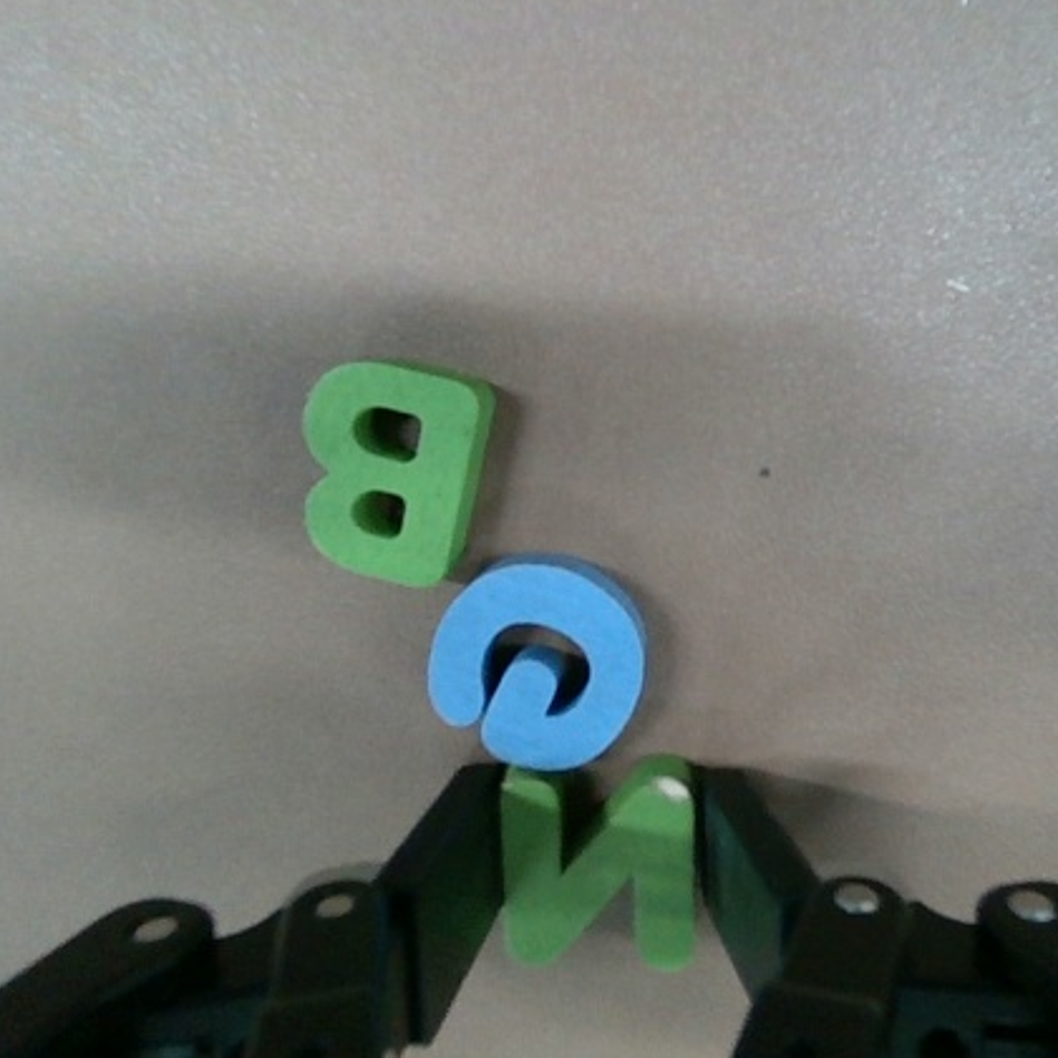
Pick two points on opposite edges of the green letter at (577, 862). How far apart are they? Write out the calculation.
Real size ≈ 2.9 cm
Endpoints: (505, 862), (693, 862)
Apparent size = 693 - 505 = 188 px
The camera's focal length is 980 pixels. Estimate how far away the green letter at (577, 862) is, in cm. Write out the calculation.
Depth = focal length * real size / apparent size = 980 * 2.9 / 188 = 15.1 cm
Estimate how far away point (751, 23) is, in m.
0.136
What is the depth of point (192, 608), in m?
0.152
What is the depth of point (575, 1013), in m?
0.159
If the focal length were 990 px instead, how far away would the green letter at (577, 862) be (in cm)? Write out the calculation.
Depth = focal length * real size / apparent size = 990 * 2.9 / 188 = 15.3 cm
